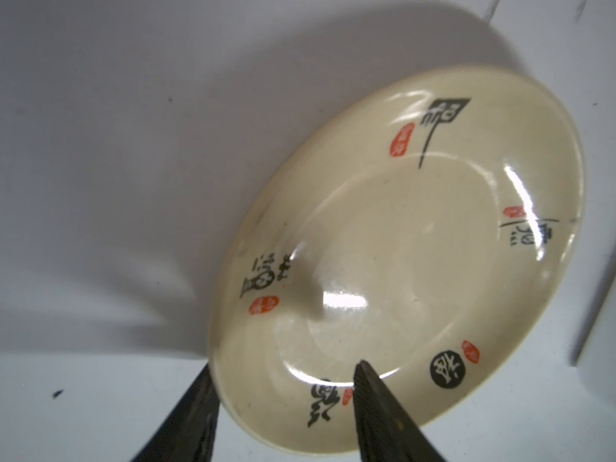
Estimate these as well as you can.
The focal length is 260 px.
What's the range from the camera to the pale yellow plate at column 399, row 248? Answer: It's roughly 10.4 cm from the lens.
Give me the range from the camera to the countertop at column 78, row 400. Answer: Somewhere near 8.3 cm.
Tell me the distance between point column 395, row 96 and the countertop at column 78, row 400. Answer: Roughly 13.4 cm.
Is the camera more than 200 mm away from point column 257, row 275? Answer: Nope.
